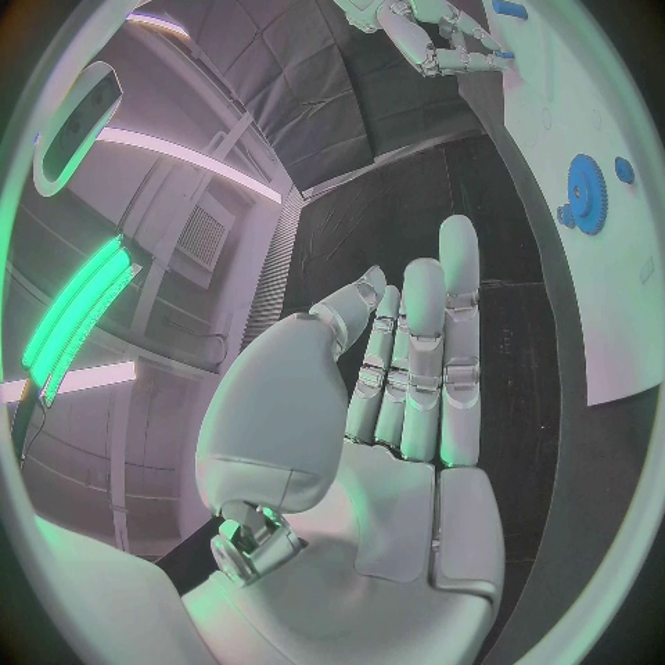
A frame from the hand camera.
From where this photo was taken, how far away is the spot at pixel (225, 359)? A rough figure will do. 1.77 meters
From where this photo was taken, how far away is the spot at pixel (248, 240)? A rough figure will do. 2.02 meters
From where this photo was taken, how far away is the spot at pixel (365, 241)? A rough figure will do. 1.00 meters
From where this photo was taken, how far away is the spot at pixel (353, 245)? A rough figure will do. 1.04 meters
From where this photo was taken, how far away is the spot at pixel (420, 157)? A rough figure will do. 0.90 meters
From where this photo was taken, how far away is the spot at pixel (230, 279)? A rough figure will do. 1.99 meters
